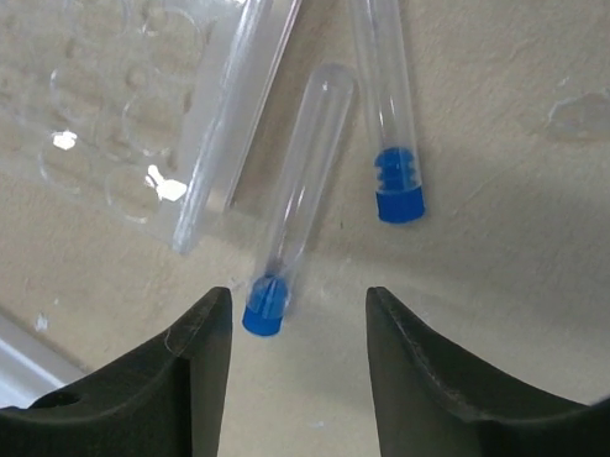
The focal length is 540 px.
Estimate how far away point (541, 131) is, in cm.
14.3
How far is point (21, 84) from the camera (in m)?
0.162
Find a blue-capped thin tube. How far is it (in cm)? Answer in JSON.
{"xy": [331, 82], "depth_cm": 14.6}
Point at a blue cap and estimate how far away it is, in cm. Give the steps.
Position in the image: (266, 304)
Endpoints: (258, 335), (272, 275)
Size in the image = sqrt((272 - 258)^2 + (335 - 275)^2) = 62 px
Actual size: about 2.0 cm
Depth = focal length * actual size / size in the image = 540 * 2.0 / 62 = 17.4 cm
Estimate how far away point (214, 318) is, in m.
0.117
